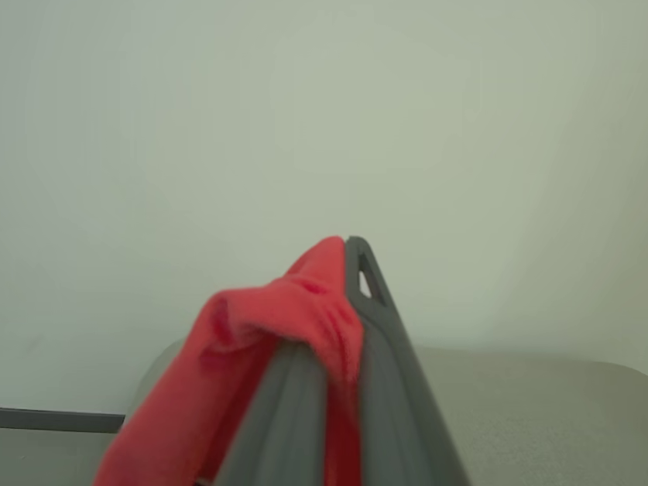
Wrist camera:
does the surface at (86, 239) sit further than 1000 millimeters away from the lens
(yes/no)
no

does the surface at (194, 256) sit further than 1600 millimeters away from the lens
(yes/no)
no

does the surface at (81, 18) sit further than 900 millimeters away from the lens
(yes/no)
no

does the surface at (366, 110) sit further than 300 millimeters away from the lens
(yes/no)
yes

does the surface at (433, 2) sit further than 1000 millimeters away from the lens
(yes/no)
no

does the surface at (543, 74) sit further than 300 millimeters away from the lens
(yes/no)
yes

